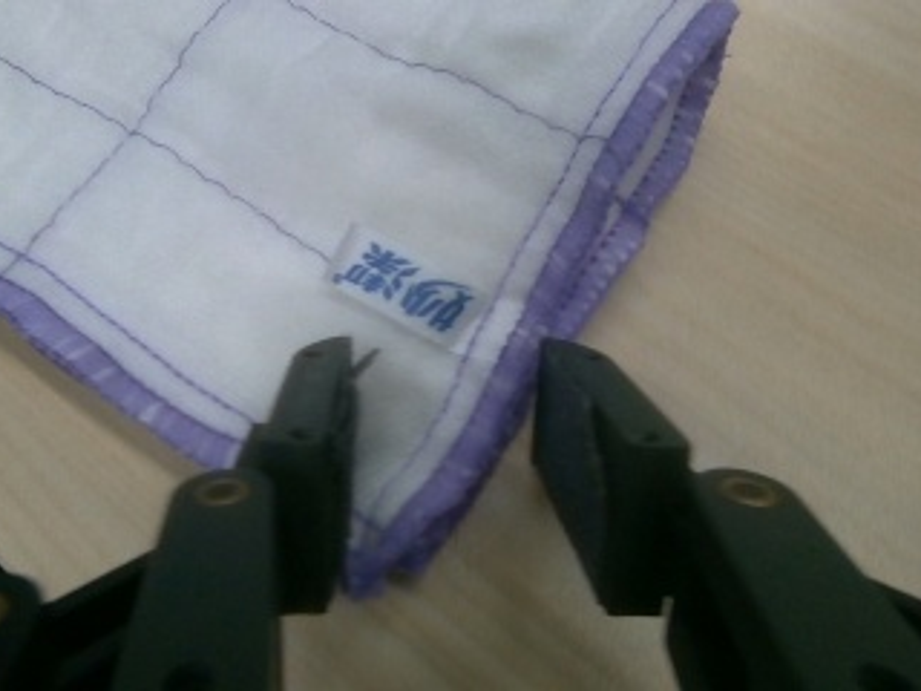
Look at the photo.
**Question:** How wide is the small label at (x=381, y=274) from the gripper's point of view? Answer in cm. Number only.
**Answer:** 1.3

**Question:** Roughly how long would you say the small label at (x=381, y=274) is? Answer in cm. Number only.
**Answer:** 2.8

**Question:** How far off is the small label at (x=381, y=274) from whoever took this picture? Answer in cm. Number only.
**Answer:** 11.6

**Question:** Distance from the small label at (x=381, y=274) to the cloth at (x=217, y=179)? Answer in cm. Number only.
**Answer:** 4.1

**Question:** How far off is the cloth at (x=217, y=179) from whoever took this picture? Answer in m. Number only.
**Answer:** 0.127

